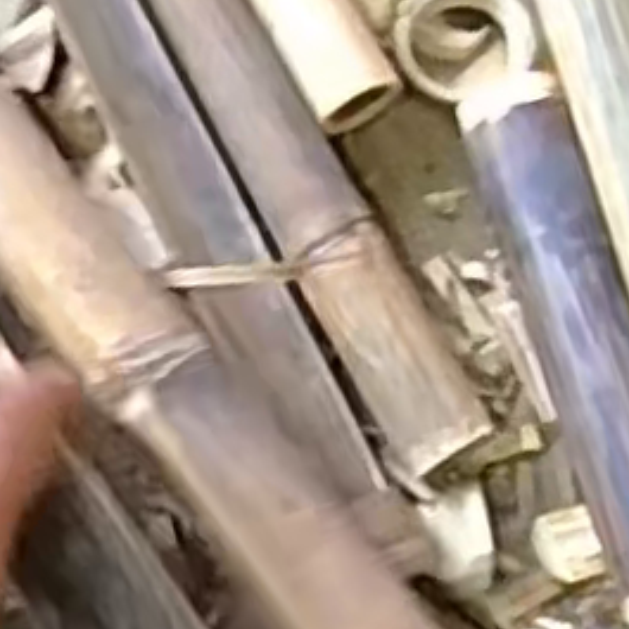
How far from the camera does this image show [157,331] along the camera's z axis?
647 mm

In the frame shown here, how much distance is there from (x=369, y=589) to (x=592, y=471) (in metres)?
0.128

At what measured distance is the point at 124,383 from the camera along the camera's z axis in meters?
0.644

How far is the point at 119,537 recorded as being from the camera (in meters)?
0.606

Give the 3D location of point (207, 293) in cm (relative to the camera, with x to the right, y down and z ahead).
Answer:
(-5.1, -1.0, 71.4)

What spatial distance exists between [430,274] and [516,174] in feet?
0.223

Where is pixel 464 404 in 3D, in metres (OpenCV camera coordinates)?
(0.066, 0.040, 0.685)

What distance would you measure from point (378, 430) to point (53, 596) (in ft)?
0.592

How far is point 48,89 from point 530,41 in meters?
0.249

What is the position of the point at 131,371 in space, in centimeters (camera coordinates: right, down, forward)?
(-7.8, 2.4, 64.3)

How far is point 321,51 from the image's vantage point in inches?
29.52

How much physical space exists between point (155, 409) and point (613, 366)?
0.205m

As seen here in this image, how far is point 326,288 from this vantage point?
71.2 cm

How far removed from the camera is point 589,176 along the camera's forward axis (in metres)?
0.717

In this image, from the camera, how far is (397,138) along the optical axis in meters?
0.788

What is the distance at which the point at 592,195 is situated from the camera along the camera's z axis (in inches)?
28.20

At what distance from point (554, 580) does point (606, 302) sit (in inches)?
5.02

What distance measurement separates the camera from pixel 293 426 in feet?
2.338
